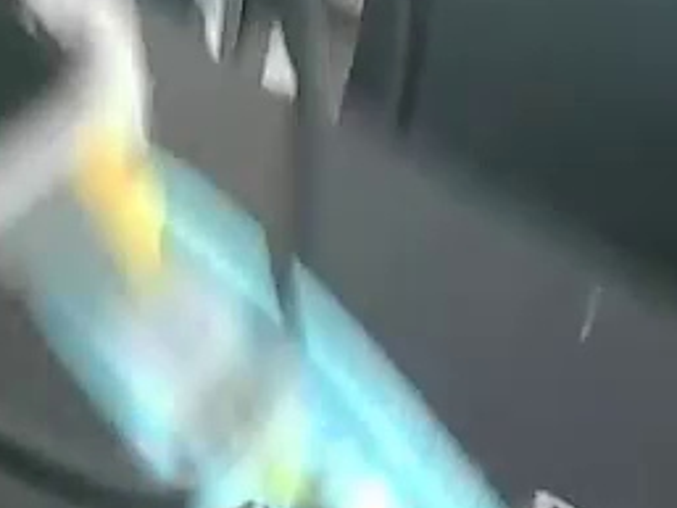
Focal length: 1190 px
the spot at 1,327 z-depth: 45.2 cm
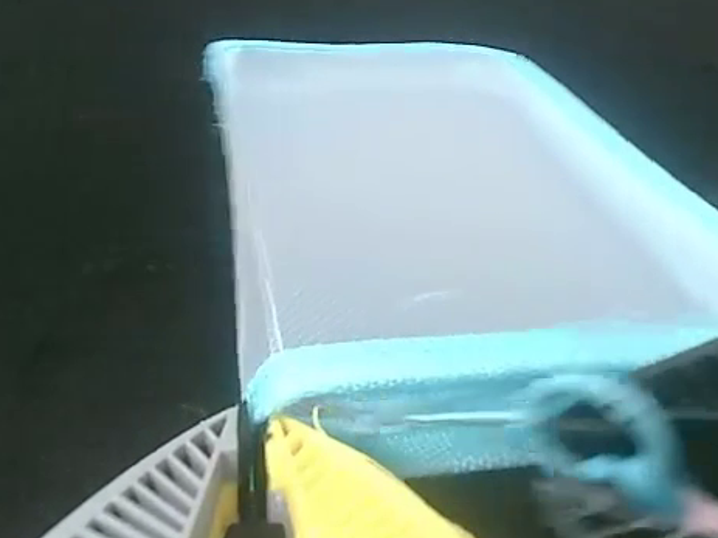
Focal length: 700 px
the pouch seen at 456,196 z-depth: 26.6 cm
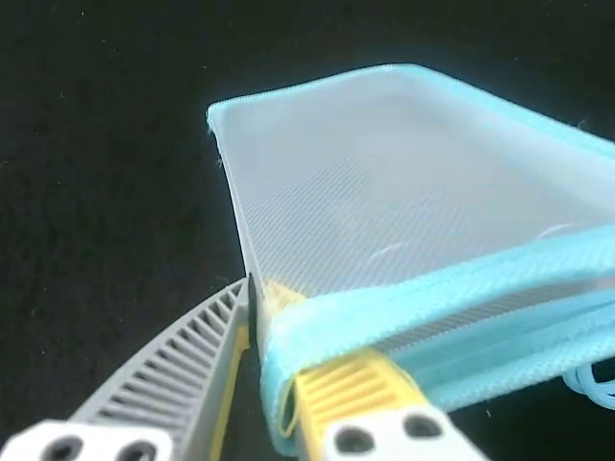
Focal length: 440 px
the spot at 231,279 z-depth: 24.2 cm
